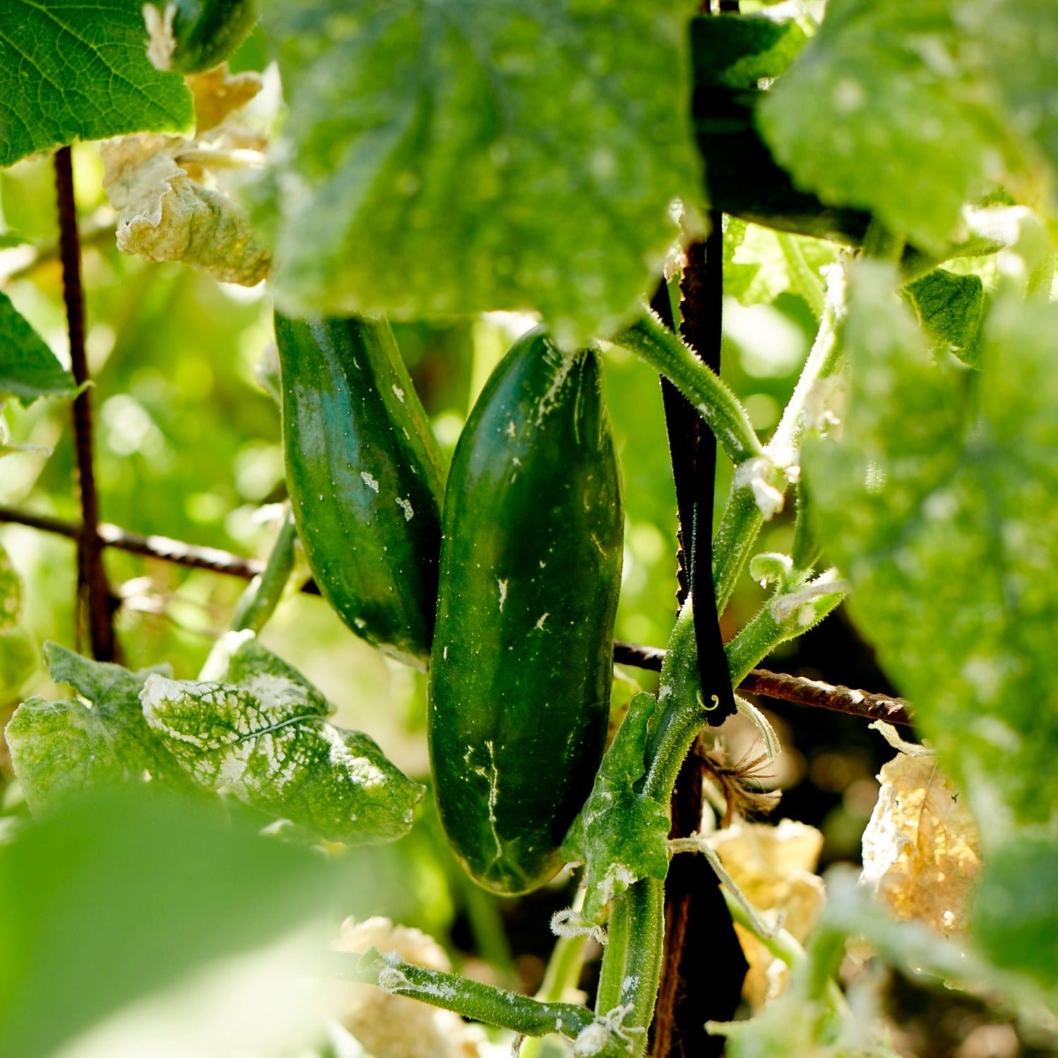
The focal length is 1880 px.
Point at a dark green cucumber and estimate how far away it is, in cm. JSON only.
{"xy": [526, 616], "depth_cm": 46.7}
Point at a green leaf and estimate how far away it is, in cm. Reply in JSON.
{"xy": [283, 755], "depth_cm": 51.0}
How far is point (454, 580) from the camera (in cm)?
47.6
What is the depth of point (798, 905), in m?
0.65
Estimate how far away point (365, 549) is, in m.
0.51
